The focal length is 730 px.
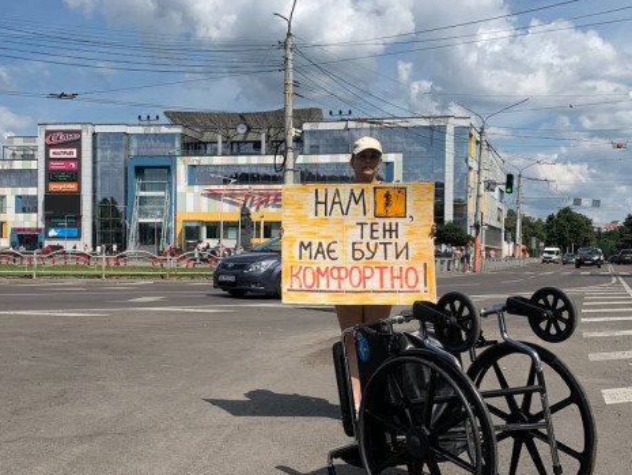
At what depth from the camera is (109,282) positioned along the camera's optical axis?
922 inches

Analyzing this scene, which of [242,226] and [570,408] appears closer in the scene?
[570,408]

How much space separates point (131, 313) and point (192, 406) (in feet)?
22.6

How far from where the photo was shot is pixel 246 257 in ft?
54.9

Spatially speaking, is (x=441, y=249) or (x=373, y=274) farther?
(x=441, y=249)

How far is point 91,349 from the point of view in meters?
8.20

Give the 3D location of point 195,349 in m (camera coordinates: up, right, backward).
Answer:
(-1.31, -1.42, -8.48)

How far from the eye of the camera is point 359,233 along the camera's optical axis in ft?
15.2

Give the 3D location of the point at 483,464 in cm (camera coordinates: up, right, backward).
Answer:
(-89, 65, -294)

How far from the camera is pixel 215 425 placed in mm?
5004

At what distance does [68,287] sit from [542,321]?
17.8 m

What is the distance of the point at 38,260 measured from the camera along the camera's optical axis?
30457 millimetres

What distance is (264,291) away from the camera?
16.8 metres

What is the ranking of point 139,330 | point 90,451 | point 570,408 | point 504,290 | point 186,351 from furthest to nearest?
point 504,290
point 139,330
point 186,351
point 90,451
point 570,408

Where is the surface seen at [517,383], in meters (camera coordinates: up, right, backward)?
(-0.72, 0.98, -3.71)

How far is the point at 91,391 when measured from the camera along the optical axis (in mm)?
5982

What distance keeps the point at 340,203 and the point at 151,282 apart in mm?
20607

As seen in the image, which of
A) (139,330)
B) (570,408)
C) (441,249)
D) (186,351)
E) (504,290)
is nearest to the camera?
(570,408)

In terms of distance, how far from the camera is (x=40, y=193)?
253 feet

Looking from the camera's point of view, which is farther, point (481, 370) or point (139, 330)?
point (139, 330)

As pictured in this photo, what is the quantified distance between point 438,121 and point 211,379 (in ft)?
225

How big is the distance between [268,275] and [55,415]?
11405 mm

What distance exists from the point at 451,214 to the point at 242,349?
66.8 m
